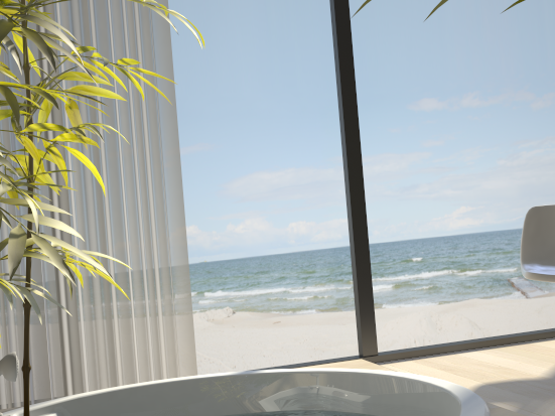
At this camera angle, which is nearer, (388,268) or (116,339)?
(116,339)

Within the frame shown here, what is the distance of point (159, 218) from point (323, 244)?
35.9 feet

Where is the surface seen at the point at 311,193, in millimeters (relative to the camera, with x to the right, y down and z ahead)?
(567, -233, 14659)

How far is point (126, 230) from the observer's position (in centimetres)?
375

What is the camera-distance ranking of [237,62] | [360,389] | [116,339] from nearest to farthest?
[360,389], [116,339], [237,62]

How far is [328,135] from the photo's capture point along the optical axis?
14.7m

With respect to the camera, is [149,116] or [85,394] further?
[149,116]

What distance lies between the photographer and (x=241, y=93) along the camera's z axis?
14.5m

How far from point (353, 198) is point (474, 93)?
11.2 m

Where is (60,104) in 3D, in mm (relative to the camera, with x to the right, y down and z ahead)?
(-883, -424, 3688)

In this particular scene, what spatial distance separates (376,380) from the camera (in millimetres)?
3034

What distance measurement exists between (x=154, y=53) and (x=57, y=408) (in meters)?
1.57

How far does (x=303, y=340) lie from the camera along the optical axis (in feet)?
47.9

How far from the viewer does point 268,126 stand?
575 inches

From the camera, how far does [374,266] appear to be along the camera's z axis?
14717 millimetres

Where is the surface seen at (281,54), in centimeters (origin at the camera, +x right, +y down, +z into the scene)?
(7, -252, 1465)

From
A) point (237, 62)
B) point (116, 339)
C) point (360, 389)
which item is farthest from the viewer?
point (237, 62)

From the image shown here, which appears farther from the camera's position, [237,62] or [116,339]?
[237,62]

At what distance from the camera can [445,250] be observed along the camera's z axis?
580 inches

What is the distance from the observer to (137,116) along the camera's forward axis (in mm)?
3798

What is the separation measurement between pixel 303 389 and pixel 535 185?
12274mm

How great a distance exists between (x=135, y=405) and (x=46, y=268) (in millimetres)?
793

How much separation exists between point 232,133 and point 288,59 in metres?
1.54
